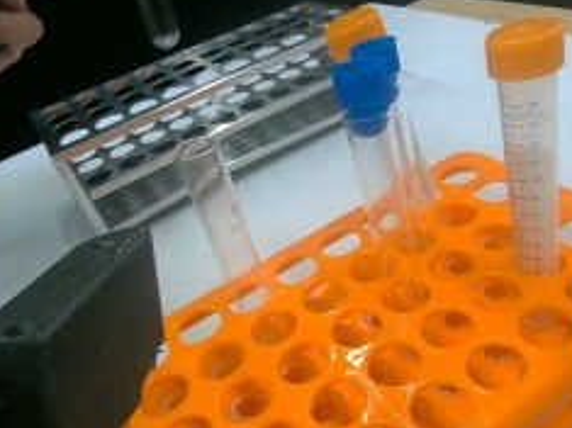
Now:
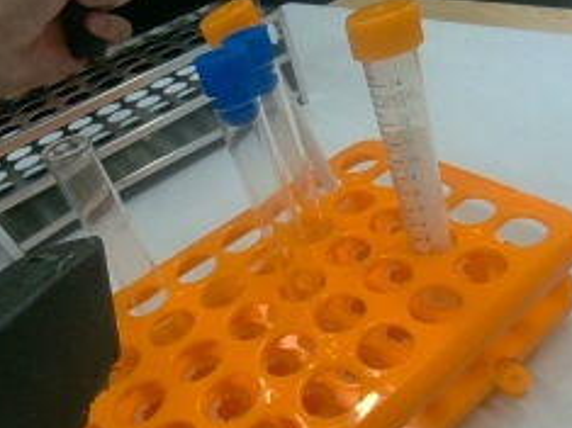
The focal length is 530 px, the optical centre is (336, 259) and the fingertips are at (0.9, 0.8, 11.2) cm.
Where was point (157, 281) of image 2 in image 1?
[259, 278]
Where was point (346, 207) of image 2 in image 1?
[444, 219]
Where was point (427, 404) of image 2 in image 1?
out of view
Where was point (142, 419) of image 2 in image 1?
[246, 415]
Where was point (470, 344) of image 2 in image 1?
out of view
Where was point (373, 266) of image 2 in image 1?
[478, 282]
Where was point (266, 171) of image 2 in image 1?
[384, 181]
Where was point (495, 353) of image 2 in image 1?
out of view
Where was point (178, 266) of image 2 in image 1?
[278, 265]
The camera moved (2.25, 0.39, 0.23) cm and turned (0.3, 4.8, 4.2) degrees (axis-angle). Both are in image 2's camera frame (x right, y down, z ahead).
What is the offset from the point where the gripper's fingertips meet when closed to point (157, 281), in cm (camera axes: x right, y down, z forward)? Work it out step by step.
In image 1: (259, 278)
Lens distortion: small
With the camera's turn undone = (259, 278) rotated by (-0.3, -4.8, -4.2) degrees = (215, 288)
Disparity in x = 215 - 157 = 58 px
Pixels from centre = 215 - 336 = -121 px
Depth = (focal length * move right - pixels from centre * move ahead) / disparity = (530 * 2.25 - (-121) * 0.23) / 58 = (1192.5 - (-27.83)) / 58 = 1220.33 / 58 = 21.0 cm
Right of the camera = (x - centre x) * depth / focal length = (157 - 336) * 21.0 / 530 = -7.1 cm
Down from the camera = (y - centre y) * depth / focal length = (281 - 259) * 21.0 / 530 = 0.9 cm
Offset = (right, down, depth) - fingertips = (-7.1, 0.9, 21.0) - (0.9, 0.8, 11.2) = (-8.0, 0.1, 9.8) cm
Between the fingers? no
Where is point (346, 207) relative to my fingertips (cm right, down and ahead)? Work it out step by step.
In image 1: (444, 219)
Lens distortion: small
With the camera's turn undone = (444, 219) rotated by (-0.3, -4.8, -4.2) degrees = (395, 216)
Disparity in x = 395 - 346 = 49 px
Pixels from centre = 395 - 336 = 59 px
Depth = (focal length * move right - pixels from centre * move ahead) / disparity = (530 * 2.25 - 59 * 0.23) / 49 = (1192.5 - 13.57) / 49 = 1178.93 / 49 = 24.1 cm
Right of the camera = (x - centre x) * depth / focal length = (346 - 336) * 24.1 / 530 = 0.5 cm
Down from the camera = (y - centre y) * depth / focal length = (207 - 259) * 24.1 / 530 = -2.4 cm
Offset = (right, down, depth) - fingertips = (0.5, -2.4, 24.1) - (0.9, 0.8, 11.2) = (-0.4, -3.2, 12.9) cm
Between the fingers? no
